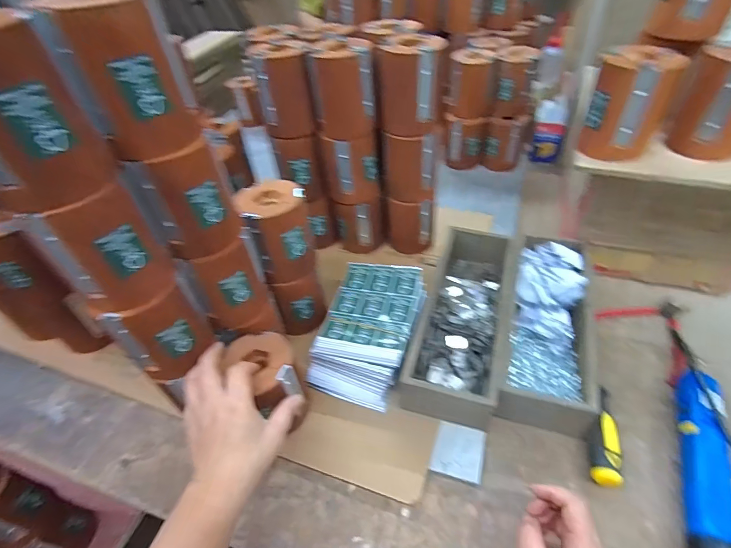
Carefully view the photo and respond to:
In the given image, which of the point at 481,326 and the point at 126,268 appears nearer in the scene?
the point at 126,268

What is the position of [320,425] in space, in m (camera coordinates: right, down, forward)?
(-0.052, 0.178, 0.451)

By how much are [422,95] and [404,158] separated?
0.085 meters

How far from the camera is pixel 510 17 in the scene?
2.695 feet

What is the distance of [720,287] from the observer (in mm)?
529

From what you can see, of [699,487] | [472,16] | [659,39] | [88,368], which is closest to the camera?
[699,487]

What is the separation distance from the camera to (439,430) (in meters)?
0.436

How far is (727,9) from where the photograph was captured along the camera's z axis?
41.0 centimetres

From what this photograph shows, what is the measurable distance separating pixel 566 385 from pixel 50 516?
69.7 cm

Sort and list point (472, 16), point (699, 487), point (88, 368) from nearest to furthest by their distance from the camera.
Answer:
1. point (699, 487)
2. point (88, 368)
3. point (472, 16)

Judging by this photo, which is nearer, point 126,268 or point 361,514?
point 126,268

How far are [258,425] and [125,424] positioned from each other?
256mm

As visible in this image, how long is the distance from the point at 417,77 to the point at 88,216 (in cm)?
37.5

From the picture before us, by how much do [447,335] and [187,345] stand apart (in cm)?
29.7

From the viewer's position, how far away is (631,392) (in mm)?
448

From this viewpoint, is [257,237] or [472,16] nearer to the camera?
[257,237]

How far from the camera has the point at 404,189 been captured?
0.579 metres

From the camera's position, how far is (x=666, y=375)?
460mm

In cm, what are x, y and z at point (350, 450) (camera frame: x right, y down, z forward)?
(-1.6, 20.1, 43.5)

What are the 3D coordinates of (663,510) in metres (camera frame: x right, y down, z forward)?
(0.297, 0.236, 0.369)

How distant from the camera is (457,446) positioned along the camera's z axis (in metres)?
0.420

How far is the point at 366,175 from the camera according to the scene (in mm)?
573

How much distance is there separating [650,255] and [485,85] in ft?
1.374
